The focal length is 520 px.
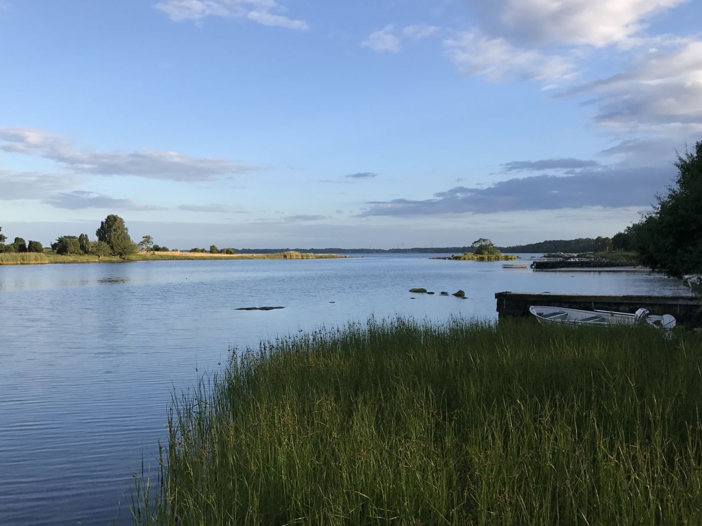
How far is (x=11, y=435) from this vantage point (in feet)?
31.1

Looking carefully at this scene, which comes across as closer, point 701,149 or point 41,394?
point 41,394

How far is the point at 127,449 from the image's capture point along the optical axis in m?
8.60

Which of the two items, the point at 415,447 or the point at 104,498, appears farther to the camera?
the point at 104,498

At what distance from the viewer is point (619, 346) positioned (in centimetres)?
1026

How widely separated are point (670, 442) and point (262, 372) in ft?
24.5

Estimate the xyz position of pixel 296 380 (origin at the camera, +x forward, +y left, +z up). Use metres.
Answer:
(9.17, 0.98, -2.11)

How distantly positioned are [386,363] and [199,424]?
3.55m

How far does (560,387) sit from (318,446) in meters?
3.63

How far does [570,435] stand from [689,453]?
3.28 ft

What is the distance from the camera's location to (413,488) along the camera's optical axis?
4.61m

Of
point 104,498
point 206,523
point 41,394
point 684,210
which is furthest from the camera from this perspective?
point 684,210

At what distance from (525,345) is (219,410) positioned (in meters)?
6.41

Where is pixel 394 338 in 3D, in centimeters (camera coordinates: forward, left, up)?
(1351, -114, -198)

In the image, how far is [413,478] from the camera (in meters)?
4.74

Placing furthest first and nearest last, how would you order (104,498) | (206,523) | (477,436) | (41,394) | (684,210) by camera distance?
(684,210) > (41,394) > (104,498) > (477,436) > (206,523)

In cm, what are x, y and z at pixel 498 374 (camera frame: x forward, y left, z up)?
(812, -231, -175)

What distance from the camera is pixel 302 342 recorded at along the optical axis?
14.0 m

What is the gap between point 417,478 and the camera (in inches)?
183

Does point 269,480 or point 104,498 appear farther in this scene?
point 104,498

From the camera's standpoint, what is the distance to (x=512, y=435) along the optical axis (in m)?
5.55

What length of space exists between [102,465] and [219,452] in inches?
114

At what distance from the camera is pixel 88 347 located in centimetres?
1965
